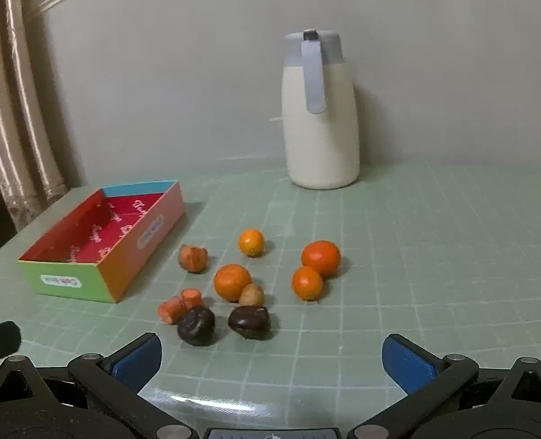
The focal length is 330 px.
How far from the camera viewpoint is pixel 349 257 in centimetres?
38.6

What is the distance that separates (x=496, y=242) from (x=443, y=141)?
1.031 feet

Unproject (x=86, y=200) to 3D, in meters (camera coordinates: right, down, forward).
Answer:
(-0.316, -0.039, 0.521)

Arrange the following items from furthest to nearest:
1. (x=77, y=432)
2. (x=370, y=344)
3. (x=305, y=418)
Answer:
(x=370, y=344), (x=305, y=418), (x=77, y=432)

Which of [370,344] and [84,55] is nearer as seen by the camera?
[370,344]

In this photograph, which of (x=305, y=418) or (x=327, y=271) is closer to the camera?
(x=305, y=418)

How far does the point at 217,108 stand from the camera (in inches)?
26.93

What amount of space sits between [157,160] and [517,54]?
838 millimetres

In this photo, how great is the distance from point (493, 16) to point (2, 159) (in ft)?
3.882

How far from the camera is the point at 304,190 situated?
0.571 metres

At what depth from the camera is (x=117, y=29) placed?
2.069 feet

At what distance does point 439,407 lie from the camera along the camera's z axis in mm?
59

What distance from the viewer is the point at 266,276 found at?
37.5 cm

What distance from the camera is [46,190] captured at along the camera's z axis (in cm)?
76.1

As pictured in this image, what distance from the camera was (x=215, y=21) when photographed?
59.7 cm

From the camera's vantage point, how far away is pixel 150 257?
0.442 m

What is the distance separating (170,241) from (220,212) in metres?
0.099

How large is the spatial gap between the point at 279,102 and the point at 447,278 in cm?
47.6

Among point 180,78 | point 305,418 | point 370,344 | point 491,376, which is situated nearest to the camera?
point 491,376

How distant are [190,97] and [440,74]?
0.513 metres

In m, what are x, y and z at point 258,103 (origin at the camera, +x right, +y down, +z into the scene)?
(-0.025, -0.239, 0.663)

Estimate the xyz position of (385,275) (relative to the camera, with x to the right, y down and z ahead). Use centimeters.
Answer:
(12.5, 5.9, 34.7)

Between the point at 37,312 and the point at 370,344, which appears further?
the point at 37,312
